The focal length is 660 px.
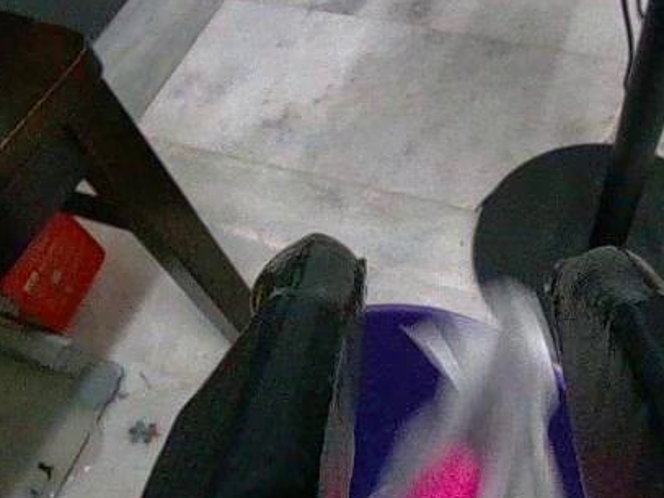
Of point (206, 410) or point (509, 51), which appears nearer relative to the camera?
point (206, 410)

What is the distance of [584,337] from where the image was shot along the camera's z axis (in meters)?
0.084

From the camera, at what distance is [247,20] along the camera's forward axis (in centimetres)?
103.6

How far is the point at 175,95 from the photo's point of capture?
3.237ft

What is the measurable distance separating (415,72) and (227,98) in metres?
0.273

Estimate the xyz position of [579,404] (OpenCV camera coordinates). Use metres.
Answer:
(0.034, 0.022, 0.088)

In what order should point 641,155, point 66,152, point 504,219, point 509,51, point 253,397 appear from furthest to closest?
1. point 509,51
2. point 504,219
3. point 641,155
4. point 66,152
5. point 253,397

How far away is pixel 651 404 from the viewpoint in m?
0.062

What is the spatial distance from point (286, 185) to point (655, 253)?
464 mm

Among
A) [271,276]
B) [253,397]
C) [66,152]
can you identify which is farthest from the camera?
[66,152]

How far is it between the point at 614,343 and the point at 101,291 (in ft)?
2.735

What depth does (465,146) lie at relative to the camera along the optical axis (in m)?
0.845

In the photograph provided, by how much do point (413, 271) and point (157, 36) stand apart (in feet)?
1.931

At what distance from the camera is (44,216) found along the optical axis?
0.422 m

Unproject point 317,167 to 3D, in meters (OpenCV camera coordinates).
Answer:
(-0.020, -0.108, 0.873)

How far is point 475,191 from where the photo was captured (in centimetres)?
80.9

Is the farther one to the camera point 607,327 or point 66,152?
point 66,152

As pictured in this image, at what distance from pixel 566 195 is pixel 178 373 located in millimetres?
501

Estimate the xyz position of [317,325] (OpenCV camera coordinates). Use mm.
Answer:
(-2, 9, 73)

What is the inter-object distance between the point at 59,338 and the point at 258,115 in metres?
0.388

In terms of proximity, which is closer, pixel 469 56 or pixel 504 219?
pixel 504 219

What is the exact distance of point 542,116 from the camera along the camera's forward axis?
84.4cm

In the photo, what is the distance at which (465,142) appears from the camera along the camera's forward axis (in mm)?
848
